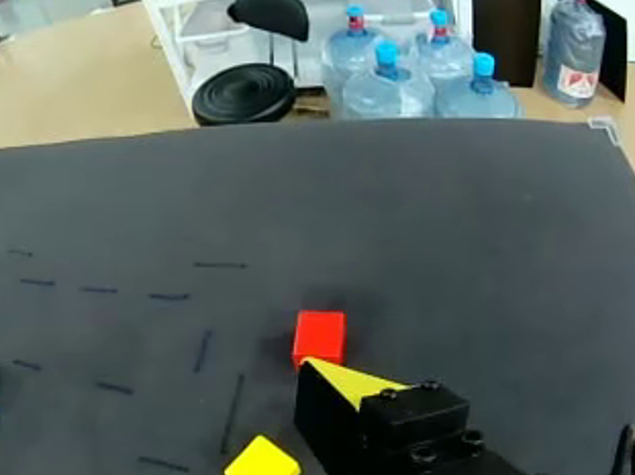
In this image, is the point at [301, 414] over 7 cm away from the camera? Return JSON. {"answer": true}
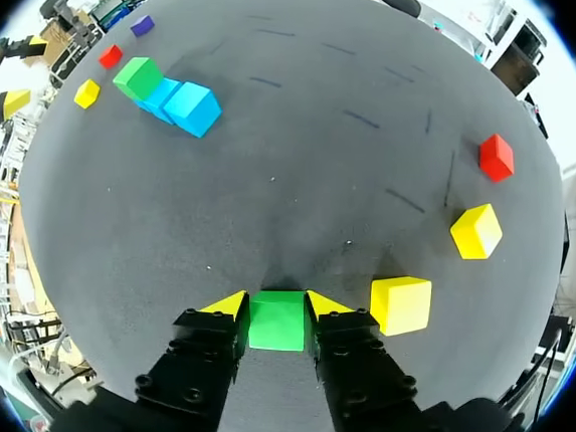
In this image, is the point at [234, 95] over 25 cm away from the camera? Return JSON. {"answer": false}
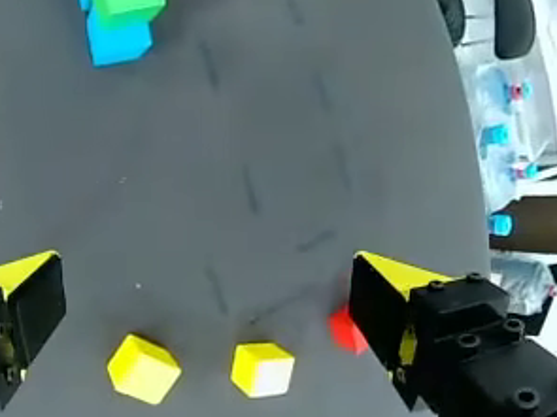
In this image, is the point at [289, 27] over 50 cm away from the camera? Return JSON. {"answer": false}
